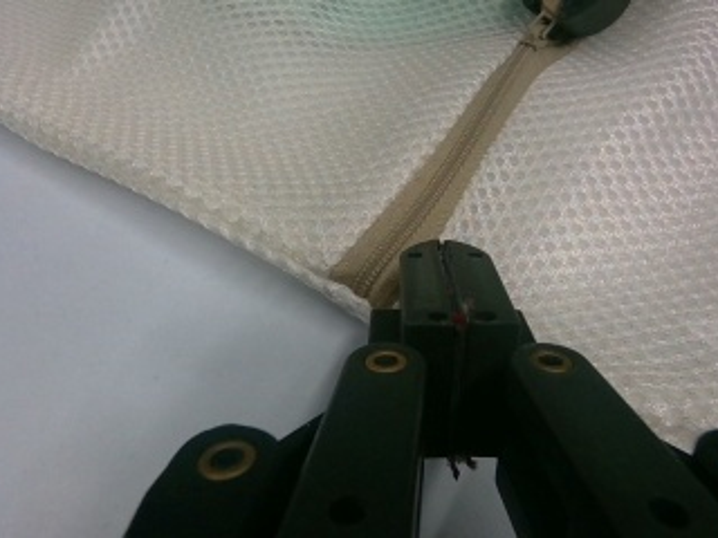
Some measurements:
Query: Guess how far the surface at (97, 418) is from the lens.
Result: 4.4 inches
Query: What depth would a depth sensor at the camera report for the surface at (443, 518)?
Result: 3.7 inches
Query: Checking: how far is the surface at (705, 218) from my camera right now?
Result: 4.0 inches
